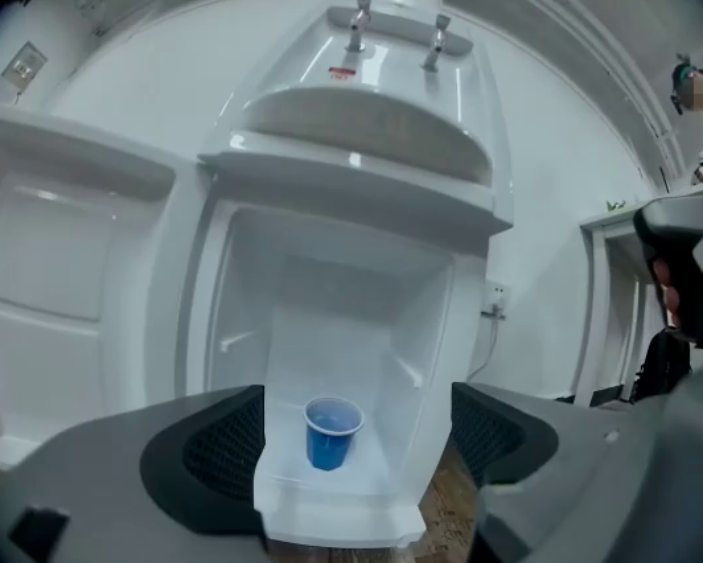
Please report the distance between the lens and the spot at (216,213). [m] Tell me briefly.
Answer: The spot at (216,213) is at a depth of 0.169 m.
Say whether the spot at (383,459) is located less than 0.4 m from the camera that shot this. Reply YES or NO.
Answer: YES
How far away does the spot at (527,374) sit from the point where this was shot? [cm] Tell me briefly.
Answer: Relative to the camera, the spot at (527,374) sits at a depth of 43.9 cm.
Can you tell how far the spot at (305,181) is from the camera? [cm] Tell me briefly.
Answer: The distance from the camera to the spot at (305,181) is 16.4 cm.
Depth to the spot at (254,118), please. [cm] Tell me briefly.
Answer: Measured from the camera, the spot at (254,118) is 13.2 cm away.
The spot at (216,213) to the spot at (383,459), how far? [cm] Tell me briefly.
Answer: A string stretched from the spot at (216,213) to the spot at (383,459) would measure 35.4 cm.
